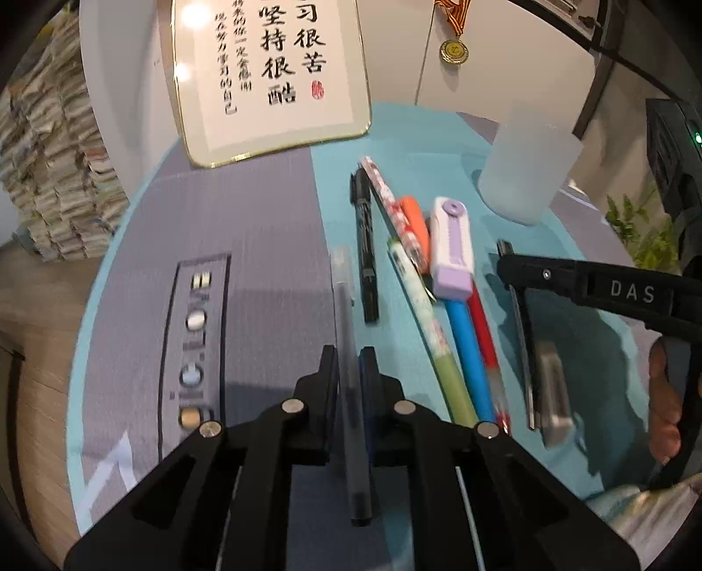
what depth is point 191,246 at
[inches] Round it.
Its depth is about 6 inches.
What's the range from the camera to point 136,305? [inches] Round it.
Roughly 5 inches from the viewpoint.
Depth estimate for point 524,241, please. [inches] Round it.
Its depth is about 8 inches.
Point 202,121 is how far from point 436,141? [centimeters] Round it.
That's roughly 26 centimeters.
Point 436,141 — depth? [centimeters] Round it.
Point 436,141 sits about 28 centimeters away.
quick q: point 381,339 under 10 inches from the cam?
Yes.
